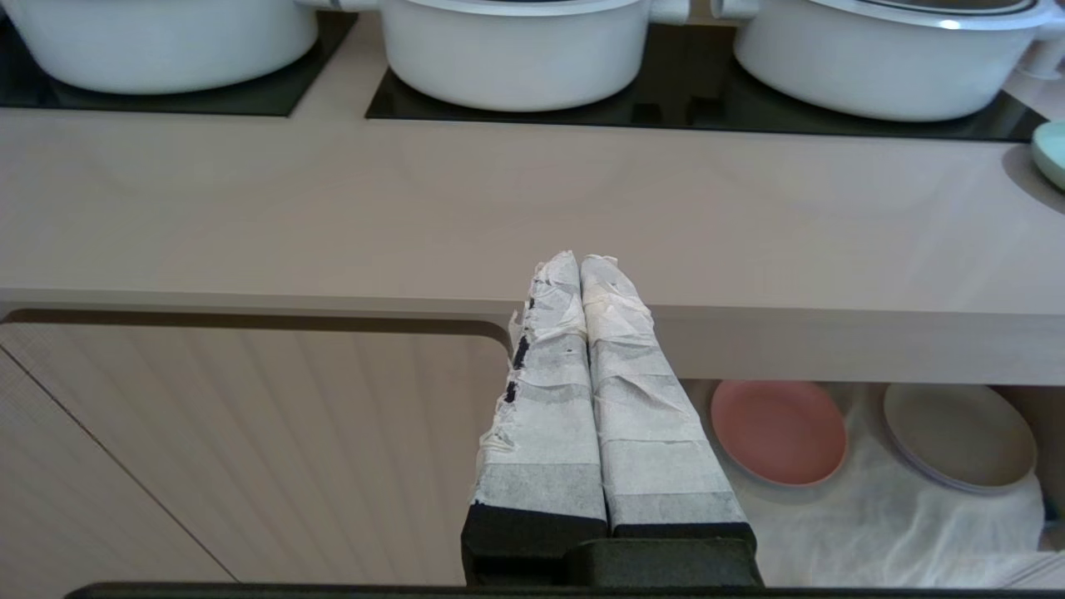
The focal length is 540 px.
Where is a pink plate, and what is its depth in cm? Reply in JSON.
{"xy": [775, 417], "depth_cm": 81.8}
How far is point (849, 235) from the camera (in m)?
0.468
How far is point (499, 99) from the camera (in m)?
0.577
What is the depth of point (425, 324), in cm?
41.0
